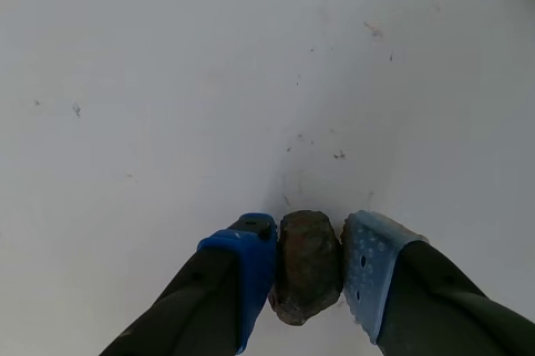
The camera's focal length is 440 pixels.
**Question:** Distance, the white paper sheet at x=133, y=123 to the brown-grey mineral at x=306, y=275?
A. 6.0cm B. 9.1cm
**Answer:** A

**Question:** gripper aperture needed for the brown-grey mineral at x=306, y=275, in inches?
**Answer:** 0.8in.

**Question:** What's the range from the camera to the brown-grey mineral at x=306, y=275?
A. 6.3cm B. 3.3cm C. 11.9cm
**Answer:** C

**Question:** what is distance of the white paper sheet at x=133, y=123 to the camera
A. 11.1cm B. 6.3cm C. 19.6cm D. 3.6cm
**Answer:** A

